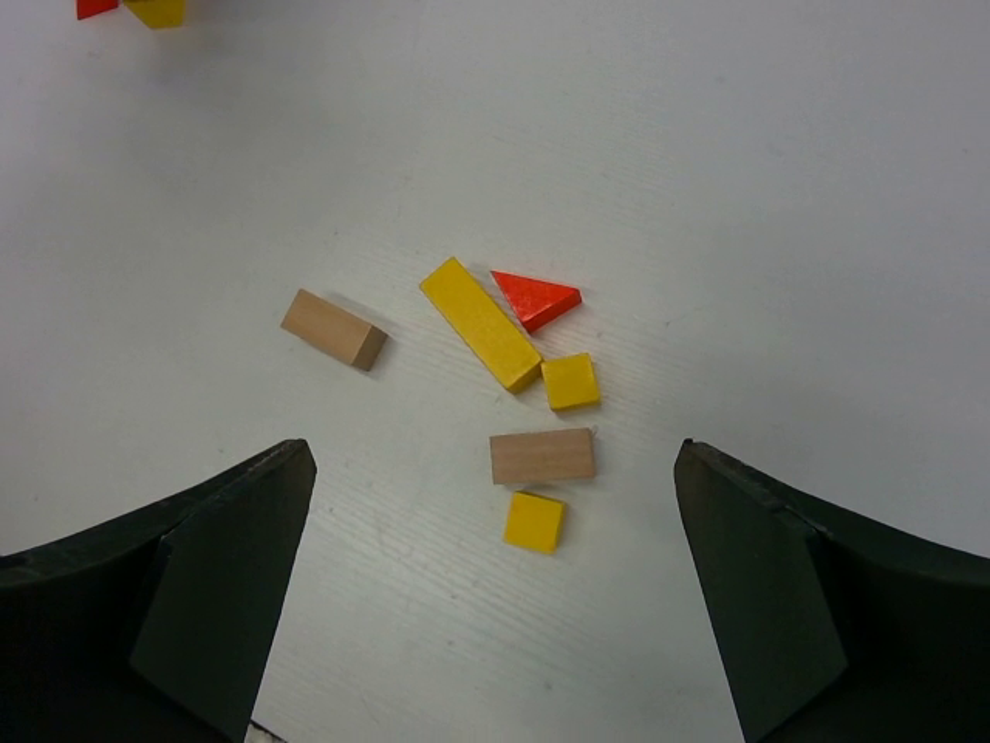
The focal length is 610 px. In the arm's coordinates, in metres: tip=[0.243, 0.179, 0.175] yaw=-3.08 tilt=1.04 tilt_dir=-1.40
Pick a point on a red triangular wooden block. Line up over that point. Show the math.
Red triangular wooden block: at (537, 302)
Spot straight below the gripper: (553, 465)
Offset right in the image ≈ -0.006 m
Offset up in the image ≈ 0.081 m
Image right, in the arm's axes = (cos(yaw), sin(yaw)) = (cos(-3.08), sin(-3.08)) = (-0.998, -0.062)
Image up, in the arm's axes = (-sin(yaw), cos(yaw)) = (0.062, -0.998)
Move = offset right × image right + offset up × image up = -0.006 × (-0.998, -0.062) + 0.081 × (0.062, -0.998) = (0.011, -0.080) m
Target = tip + move = (0.243, 0.179) + (0.011, -0.080) = (0.254, 0.099) m
Distance to move = √(0.011² + (-0.080)²) = 0.081 m
Lined up already (within 0.02 m)? 0.081 ≥ 0.02, so no
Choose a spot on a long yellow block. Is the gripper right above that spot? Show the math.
Long yellow block: at (472, 313)
Spot straight below the gripper: (553, 465)
Offset right in the image ≈ -0.040 m
Offset up in the image ≈ 0.078 m
Image right, in the arm's axes = (cos(yaw), sin(yaw)) = (cos(-3.08), sin(-3.08)) = (-0.998, -0.062)
Image up, in the arm's axes = (-sin(yaw), cos(yaw)) = (0.062, -0.998)
Move = offset right × image right + offset up × image up = -0.040 × (-0.998, -0.062) + 0.078 × (0.062, -0.998) = (0.045, -0.075) m
Target = tip + move = (0.243, 0.179) + (0.045, -0.075) = (0.288, 0.104) m
Distance to move = √(0.045² + (-0.075)²) = 0.087 m
Lined up (within 0.02 m)? 0.087 ≥ 0.02, so no
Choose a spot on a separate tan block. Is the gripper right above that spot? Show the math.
Separate tan block: at (334, 332)
Spot straight below the gripper: (553, 465)
Offset right in the image ≈ -0.117 m
Offset up in the image ≈ 0.071 m
Image right, in the arm's axes = (cos(yaw), sin(yaw)) = (cos(-3.08), sin(-3.08)) = (-0.998, -0.062)
Image up, in the arm's axes = (-sin(yaw), cos(yaw)) = (0.062, -0.998)
Move = offset right × image right + offset up × image up = -0.117 × (-0.998, -0.062) + 0.071 × (0.062, -0.998) = (0.121, -0.064) m
Target = tip + move = (0.243, 0.179) + (0.121, -0.064) = (0.364, 0.115) m
Distance to move = √(0.121² + (-0.064)²) = 0.137 m
Lined up (within 0.02 m)? 0.137 ≥ 0.02, so no
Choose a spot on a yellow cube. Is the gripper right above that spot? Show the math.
Yellow cube: at (534, 522)
Spot straight below the gripper: (553, 465)
Offset right in the image ≈ -0.010 m
Offset up in the image ≈ -0.027 m
Image right, in the arm's axes = (cos(yaw), sin(yaw)) = (cos(-3.08), sin(-3.08)) = (-0.998, -0.062)
Image up, in the arm's axes = (-sin(yaw), cos(yaw)) = (0.062, -0.998)
Move = offset right × image right + offset up × image up = -0.010 × (-0.998, -0.062) + (-0.027) × (0.062, -0.998) = (0.008, 0.028) m
Target = tip + move = (0.243, 0.179) + (0.008, 0.028) = (0.251, 0.207) m
Distance to move = √(0.008² + 0.028²) = 0.029 m
Lined up (within 0.02 m)? 0.029 ≥ 0.02, so no
